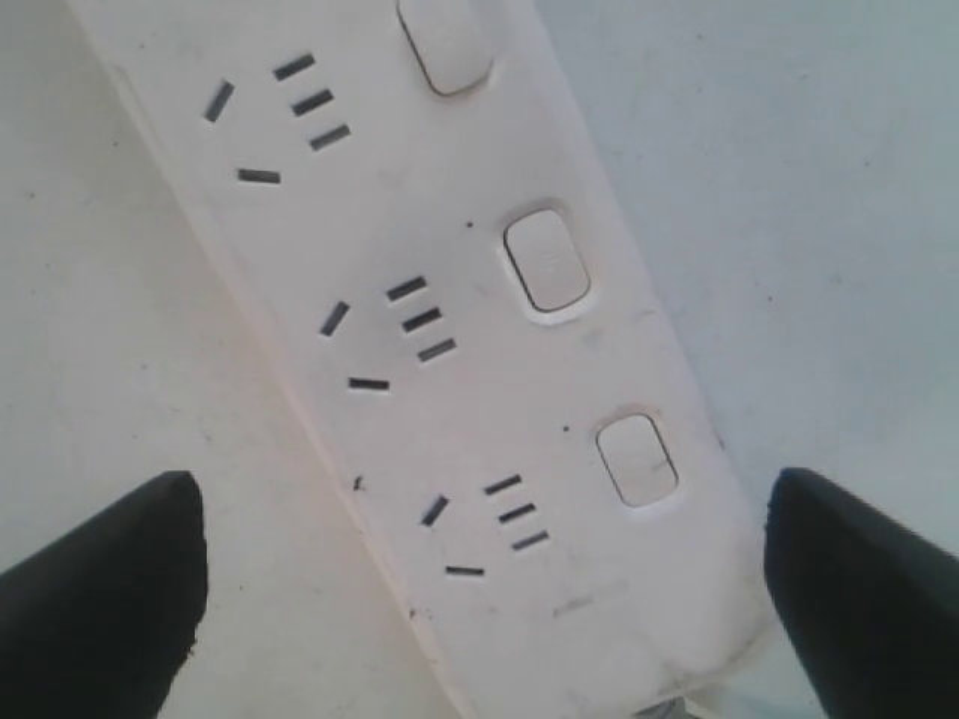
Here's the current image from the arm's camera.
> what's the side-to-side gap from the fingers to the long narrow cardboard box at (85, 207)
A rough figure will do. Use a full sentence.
This image doesn't seem to have a long narrow cardboard box in it.
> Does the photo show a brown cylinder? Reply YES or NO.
NO
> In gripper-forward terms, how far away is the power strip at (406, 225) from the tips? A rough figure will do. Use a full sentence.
The remaining forward travel before the fingers are even with the power strip at (406, 225) is 29 mm.
